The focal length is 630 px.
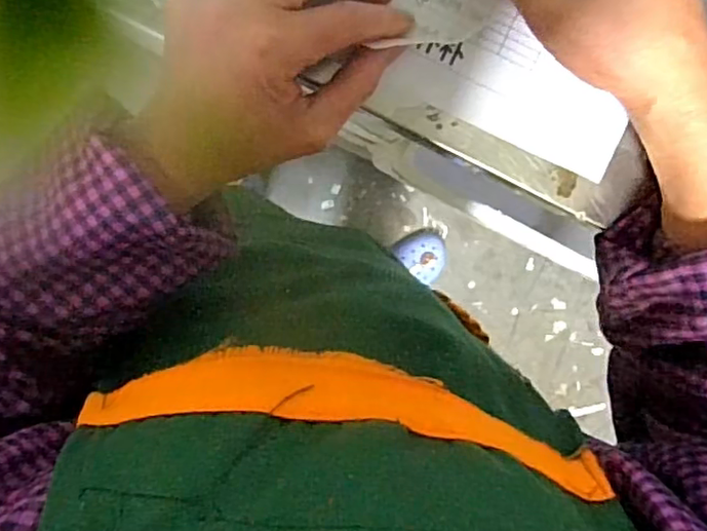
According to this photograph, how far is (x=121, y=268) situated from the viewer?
28.6 cm

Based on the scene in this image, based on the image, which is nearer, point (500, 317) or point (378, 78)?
point (378, 78)

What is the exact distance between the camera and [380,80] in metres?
0.299

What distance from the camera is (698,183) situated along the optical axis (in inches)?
10.98

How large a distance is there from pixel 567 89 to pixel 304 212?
971 millimetres

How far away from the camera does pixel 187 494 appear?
20.1 cm

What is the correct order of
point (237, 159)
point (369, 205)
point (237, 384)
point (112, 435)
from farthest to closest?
point (369, 205)
point (237, 159)
point (237, 384)
point (112, 435)

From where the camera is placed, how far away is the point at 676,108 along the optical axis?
262 millimetres

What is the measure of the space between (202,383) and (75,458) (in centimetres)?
5.4

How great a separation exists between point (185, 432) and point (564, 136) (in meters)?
0.229

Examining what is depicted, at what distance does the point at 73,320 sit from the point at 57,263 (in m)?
0.030

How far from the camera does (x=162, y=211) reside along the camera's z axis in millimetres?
265

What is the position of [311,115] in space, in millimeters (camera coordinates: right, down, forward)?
(-20, -71, 286)

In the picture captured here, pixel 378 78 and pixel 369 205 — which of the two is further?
pixel 369 205

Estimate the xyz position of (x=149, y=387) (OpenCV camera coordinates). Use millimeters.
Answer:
(-83, 48, 254)

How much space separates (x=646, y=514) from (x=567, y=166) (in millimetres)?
161

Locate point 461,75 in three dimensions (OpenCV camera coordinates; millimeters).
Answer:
(53, -96, 309)

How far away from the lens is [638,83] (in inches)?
10.25

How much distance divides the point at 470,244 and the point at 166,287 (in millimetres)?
1101

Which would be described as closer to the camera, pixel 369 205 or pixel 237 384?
pixel 237 384

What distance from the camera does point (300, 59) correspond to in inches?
10.17

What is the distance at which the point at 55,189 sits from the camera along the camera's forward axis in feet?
0.887

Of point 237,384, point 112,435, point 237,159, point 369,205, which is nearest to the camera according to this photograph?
point 112,435
